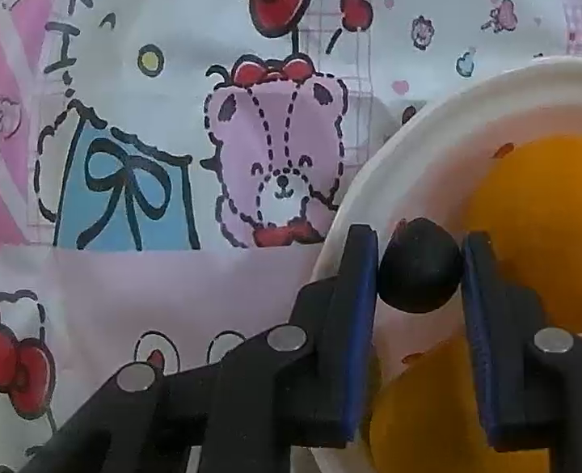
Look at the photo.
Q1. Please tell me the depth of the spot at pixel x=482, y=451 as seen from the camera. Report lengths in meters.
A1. 0.11 m

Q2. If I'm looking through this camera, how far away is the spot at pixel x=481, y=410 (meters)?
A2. 0.08 m

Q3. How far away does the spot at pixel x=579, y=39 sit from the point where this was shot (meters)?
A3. 0.14 m

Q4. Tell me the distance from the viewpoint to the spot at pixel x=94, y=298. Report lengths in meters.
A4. 0.14 m

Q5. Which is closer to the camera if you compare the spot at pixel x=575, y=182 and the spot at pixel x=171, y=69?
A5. The spot at pixel x=575, y=182

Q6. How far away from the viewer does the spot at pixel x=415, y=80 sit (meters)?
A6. 0.15 m

